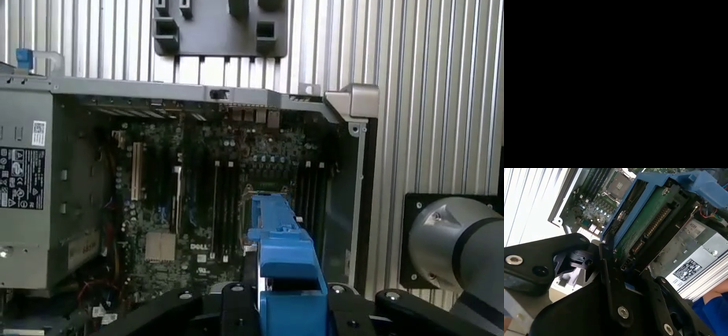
* **the disk at pixel <644, 220> camera depth:** 4.3 inches
* **estimated depth of pixel <617, 284>:** 3.2 inches
* **depth reading for pixel <701, 198>:** 3.4 inches
* **distance pixel <625, 214> to the disk at pixel <644, 220>:** 1.9 inches
